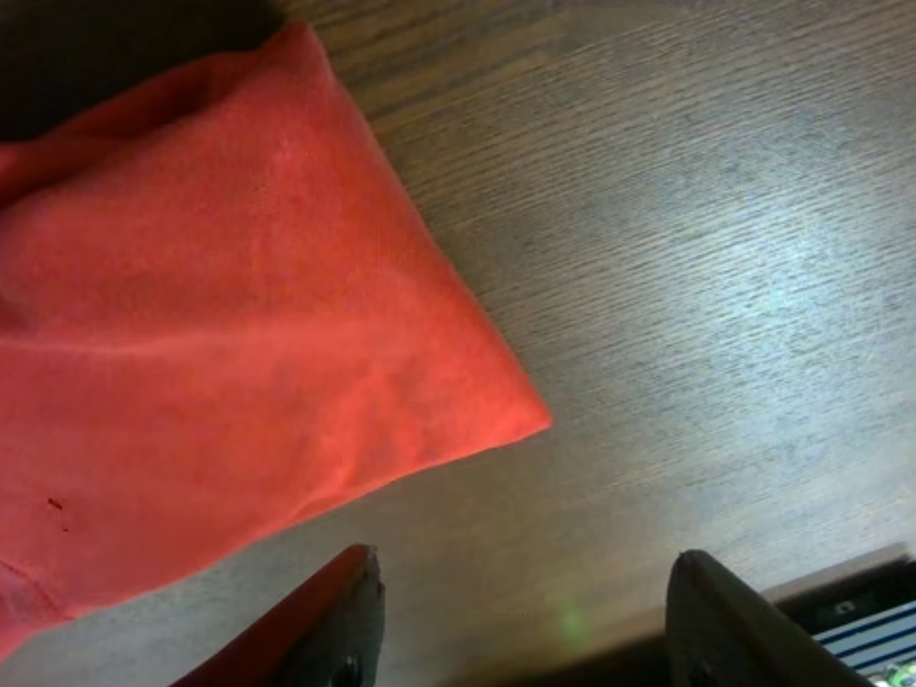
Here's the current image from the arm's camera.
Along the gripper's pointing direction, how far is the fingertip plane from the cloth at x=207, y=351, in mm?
89 mm

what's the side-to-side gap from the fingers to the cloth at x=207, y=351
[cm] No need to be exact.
left by 9 cm

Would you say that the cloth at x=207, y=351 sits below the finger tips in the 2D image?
no

